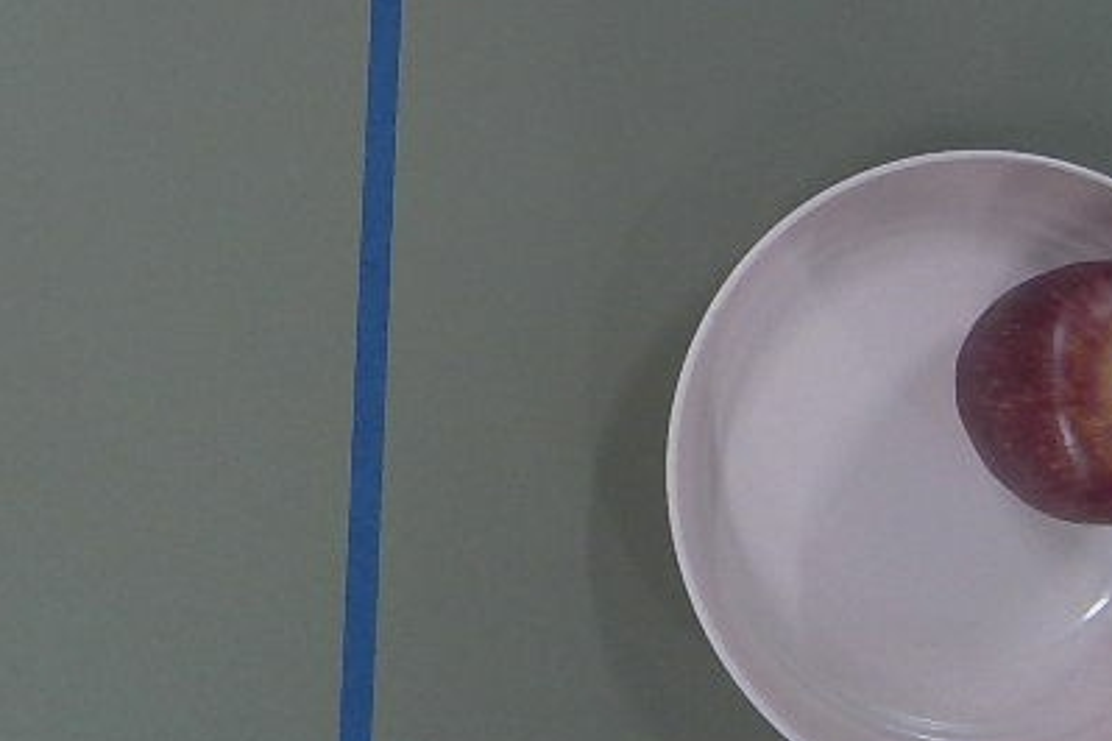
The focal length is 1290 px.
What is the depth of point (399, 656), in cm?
40.8
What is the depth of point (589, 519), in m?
0.41
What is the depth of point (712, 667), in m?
0.41
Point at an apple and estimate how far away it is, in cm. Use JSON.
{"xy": [1107, 377], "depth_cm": 35.1}
